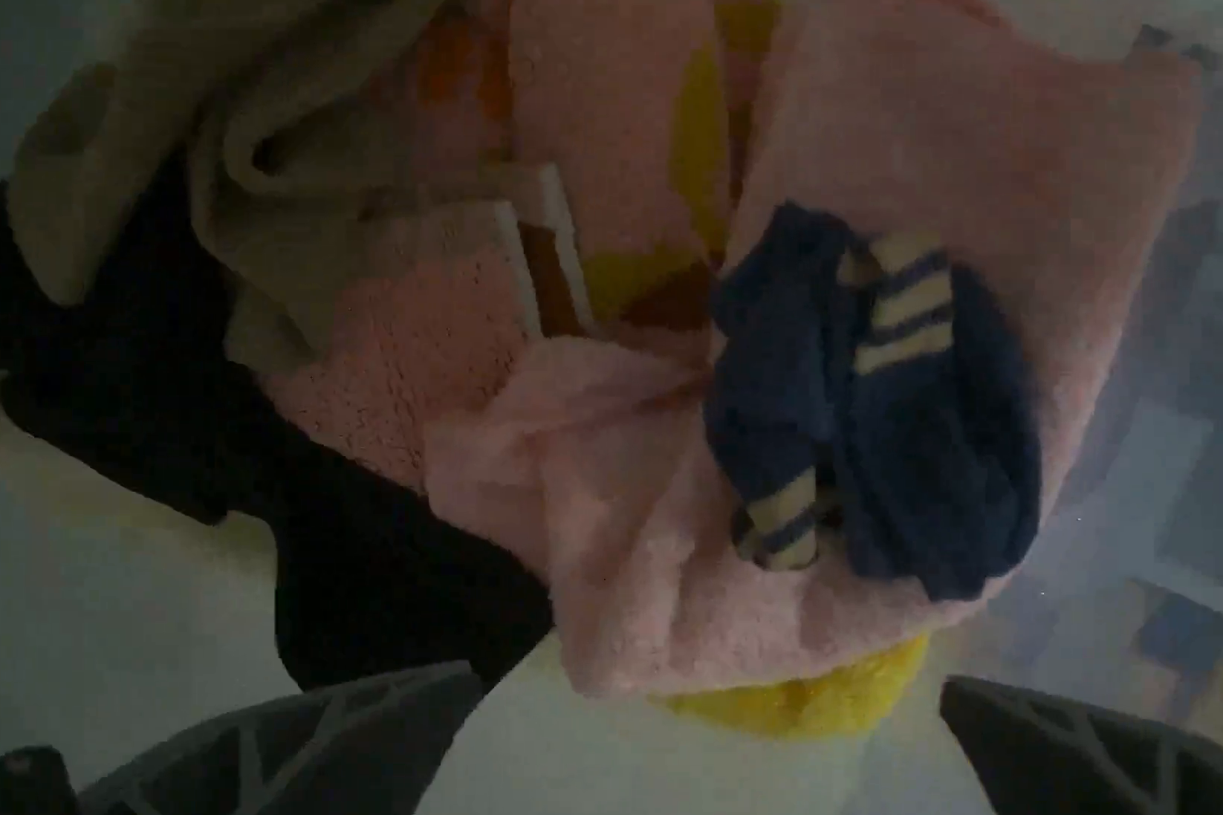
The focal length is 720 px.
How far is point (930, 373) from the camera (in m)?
0.17
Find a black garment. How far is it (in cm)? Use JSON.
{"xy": [177, 400], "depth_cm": 18.8}
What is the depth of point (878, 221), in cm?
18.6
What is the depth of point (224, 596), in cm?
31.4
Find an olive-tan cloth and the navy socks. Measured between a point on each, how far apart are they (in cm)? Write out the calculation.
Olive-tan cloth: at (256, 49), depth ≈ 15.9 cm
Navy socks: at (874, 400), depth ≈ 16.4 cm
Difference in the image plane ≈ 17.4 cm
Depth difference = 16.4 - 15.9 = 0.5 cm
Total distance = sqrt(difference in the image plane^2 + depth difference^2) = sqrt(17.4^2 + 0.5^2) = 17.4 cm
